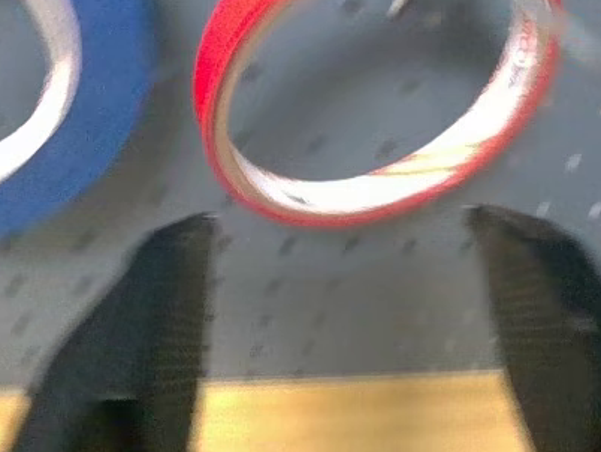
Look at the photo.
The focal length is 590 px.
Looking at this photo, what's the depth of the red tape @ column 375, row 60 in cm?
I'd estimate 15.9 cm.
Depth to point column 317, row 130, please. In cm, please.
The camera is 17.2 cm from point column 317, row 130.
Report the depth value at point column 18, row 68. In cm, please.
It's about 13.4 cm away.
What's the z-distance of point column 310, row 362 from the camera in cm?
About 28.3 cm.
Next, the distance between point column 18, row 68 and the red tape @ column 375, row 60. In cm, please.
They're about 9.1 cm apart.
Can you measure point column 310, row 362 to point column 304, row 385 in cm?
About 2.1 cm.
